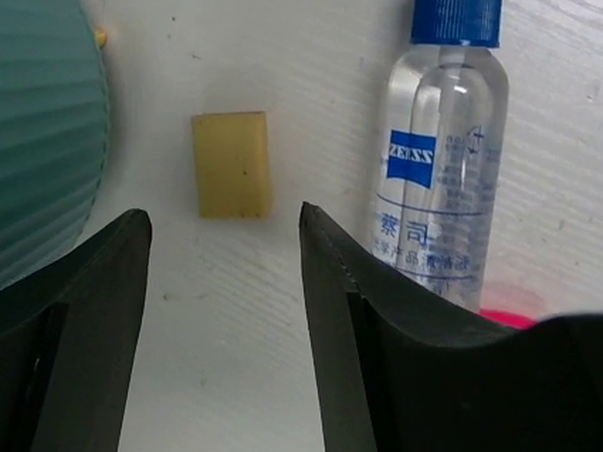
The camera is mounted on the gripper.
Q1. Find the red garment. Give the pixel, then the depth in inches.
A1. Red garment not found

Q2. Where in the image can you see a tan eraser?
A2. (230,165)

